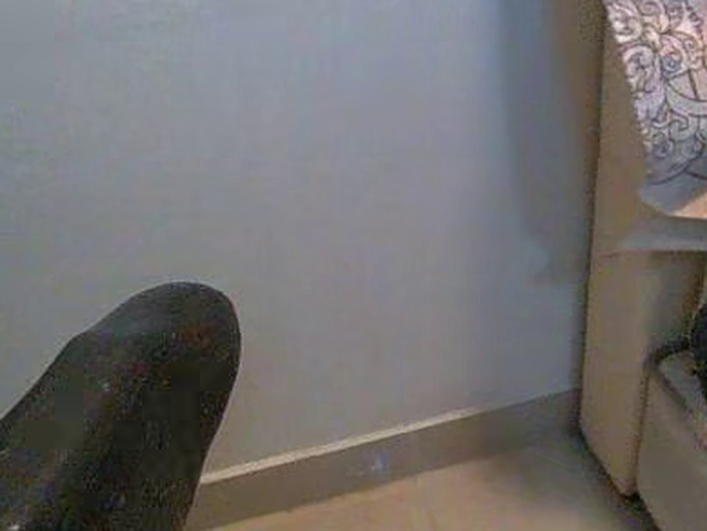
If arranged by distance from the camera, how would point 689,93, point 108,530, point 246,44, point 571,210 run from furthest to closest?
point 571,210, point 246,44, point 689,93, point 108,530

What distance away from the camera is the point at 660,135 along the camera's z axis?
579 millimetres

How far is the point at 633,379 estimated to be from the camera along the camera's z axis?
0.853m

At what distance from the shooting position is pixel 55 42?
683 millimetres

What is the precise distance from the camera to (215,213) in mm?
793

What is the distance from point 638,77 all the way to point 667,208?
12.3 centimetres

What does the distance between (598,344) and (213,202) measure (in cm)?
49.9

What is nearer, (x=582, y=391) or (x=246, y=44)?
(x=246, y=44)

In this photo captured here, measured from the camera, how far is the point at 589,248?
89.5 centimetres

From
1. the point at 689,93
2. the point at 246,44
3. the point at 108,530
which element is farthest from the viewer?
the point at 246,44

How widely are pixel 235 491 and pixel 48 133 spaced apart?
1.627 feet

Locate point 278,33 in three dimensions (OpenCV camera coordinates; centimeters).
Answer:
(-6.9, -21.9, 71.0)

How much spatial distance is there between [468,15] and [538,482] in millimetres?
599

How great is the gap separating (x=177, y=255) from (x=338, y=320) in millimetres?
198

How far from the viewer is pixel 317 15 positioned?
70.7cm

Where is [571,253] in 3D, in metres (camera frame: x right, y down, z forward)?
(0.265, -0.014, 0.893)

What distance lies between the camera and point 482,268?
2.887 feet

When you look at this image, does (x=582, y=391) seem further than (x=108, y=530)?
Yes

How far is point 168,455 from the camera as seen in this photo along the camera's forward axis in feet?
0.263

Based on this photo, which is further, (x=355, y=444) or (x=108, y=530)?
(x=355, y=444)

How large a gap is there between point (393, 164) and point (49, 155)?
1.108 feet

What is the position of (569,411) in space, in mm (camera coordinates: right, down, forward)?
(296, 201, 1011)

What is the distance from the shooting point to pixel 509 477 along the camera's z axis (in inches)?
38.82
